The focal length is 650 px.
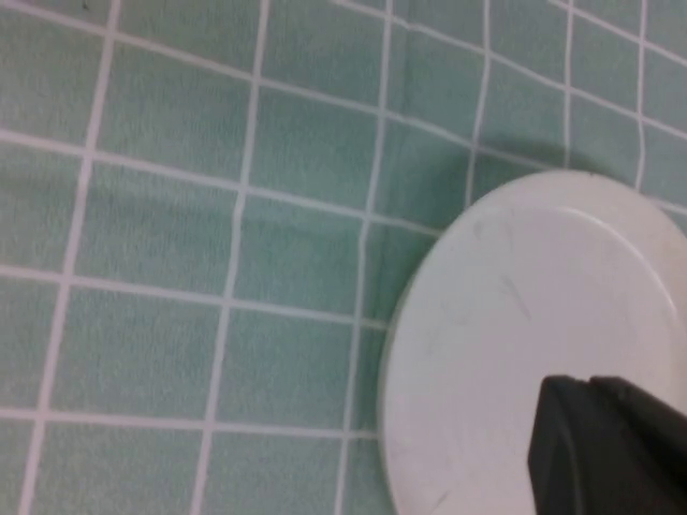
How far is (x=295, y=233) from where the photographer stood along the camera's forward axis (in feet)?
0.729

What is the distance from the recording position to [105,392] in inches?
7.70

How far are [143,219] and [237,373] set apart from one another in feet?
0.188

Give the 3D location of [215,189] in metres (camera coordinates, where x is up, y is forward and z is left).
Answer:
(0.024, 0.213, 0.043)

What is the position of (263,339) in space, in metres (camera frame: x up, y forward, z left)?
(-0.025, 0.215, 0.027)

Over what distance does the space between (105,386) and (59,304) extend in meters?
0.028

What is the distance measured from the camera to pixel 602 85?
285 mm

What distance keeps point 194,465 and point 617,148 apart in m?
0.215

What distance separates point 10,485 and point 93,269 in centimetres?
6.4

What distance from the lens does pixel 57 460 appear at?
0.189 m

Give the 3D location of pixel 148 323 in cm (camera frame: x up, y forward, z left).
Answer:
(-1.8, 20.2, 6.1)

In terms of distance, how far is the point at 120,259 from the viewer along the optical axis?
0.200 meters

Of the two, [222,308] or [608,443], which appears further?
[222,308]

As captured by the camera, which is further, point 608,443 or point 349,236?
point 349,236

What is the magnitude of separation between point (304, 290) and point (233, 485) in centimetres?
6.6

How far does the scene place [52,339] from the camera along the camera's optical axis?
0.629ft

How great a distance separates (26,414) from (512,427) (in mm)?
170

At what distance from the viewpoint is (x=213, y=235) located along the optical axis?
8.33 inches

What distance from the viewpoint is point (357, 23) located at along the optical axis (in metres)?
0.239

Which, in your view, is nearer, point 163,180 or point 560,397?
point 560,397

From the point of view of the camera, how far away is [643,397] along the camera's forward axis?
10.5 centimetres
